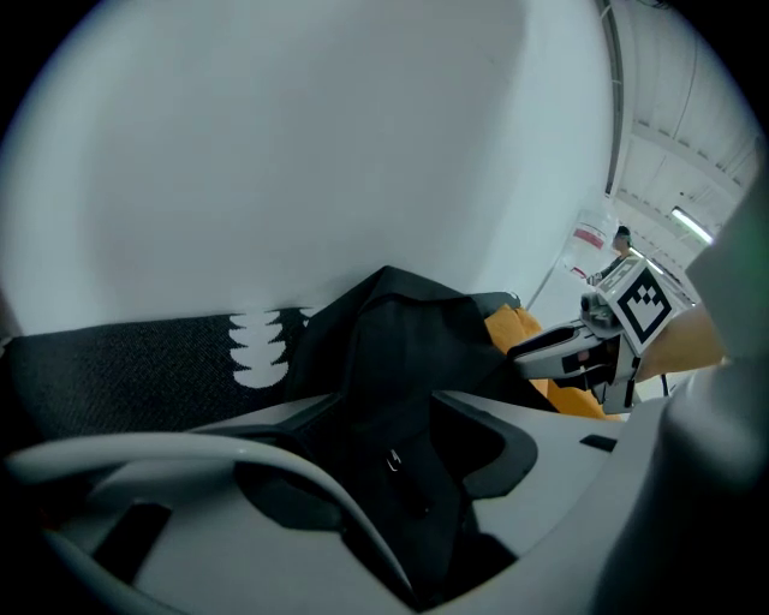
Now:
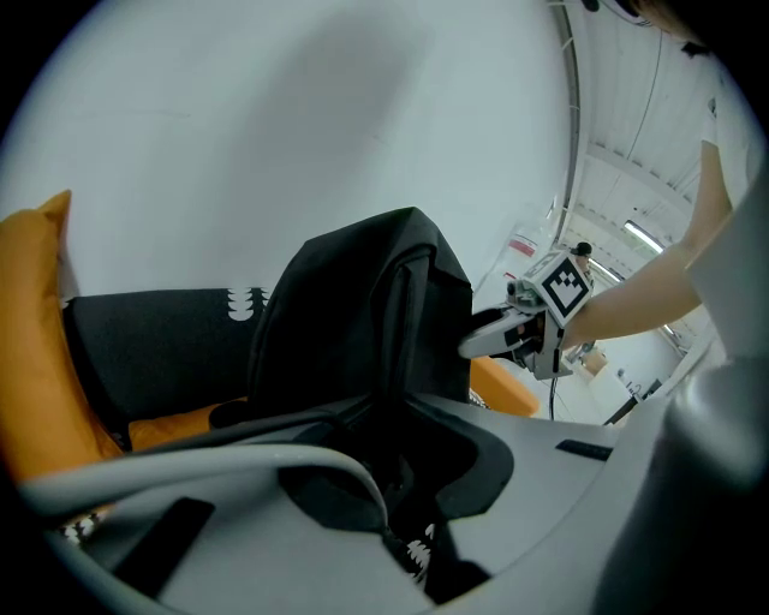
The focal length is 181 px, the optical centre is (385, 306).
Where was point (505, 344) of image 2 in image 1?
moved
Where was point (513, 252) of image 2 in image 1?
[580, 243]
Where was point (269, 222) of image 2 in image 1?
[320, 162]
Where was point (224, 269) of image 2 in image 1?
[218, 274]
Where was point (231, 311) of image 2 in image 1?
[240, 370]
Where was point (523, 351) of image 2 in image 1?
moved
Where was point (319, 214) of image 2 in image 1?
[417, 159]
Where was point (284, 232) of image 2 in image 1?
[350, 187]
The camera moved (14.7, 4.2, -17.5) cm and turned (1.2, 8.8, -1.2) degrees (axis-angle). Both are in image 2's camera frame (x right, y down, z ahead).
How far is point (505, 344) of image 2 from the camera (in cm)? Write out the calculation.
In image 1: it moved, so can't triangulate
Depth by eye ≈ 19.7 cm
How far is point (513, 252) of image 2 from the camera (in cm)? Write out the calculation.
In image 1: (580, 243)
Lens distortion: too large to triangulate
Depth by eye ≈ 107.1 cm
